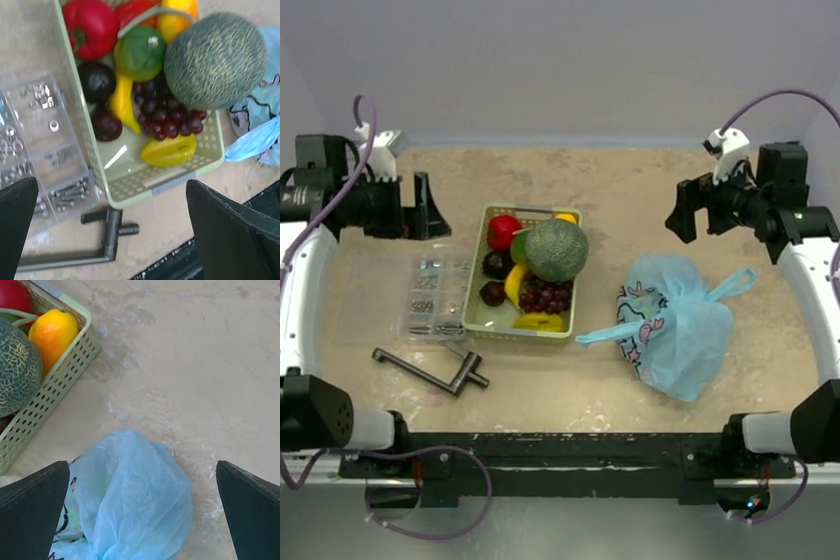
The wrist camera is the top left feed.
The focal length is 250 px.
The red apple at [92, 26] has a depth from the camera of 30 centimeters.
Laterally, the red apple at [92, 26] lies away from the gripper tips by 3 centimeters left.
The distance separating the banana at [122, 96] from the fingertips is 25 centimeters.
